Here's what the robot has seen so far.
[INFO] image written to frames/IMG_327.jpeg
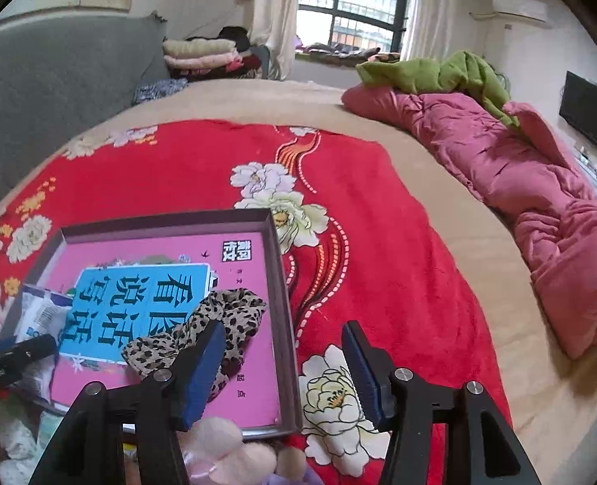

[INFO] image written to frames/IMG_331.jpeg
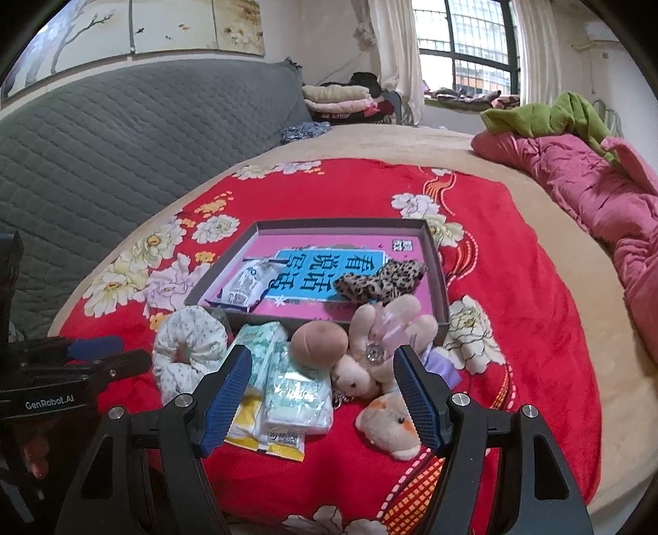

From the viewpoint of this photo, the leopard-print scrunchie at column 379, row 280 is 0.24m away.
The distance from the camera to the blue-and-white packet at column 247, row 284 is 0.29m.
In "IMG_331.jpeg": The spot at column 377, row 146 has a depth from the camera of 0.93m.
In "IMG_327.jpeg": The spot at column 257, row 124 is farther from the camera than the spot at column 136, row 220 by 0.27m.
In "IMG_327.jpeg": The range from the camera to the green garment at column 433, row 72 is 0.68m.
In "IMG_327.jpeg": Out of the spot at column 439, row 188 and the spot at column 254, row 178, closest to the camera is the spot at column 254, row 178.
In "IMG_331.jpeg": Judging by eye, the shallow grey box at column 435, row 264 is 0.30m from the camera.
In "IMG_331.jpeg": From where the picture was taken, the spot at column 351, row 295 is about 0.26m away.
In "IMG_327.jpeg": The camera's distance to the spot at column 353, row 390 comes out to 0.15m.
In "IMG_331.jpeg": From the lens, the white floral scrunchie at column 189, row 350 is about 0.22m away.
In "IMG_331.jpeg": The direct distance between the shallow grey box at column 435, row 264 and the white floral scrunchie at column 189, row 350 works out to 0.30m.
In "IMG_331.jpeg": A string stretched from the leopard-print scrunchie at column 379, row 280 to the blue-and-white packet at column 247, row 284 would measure 0.15m.
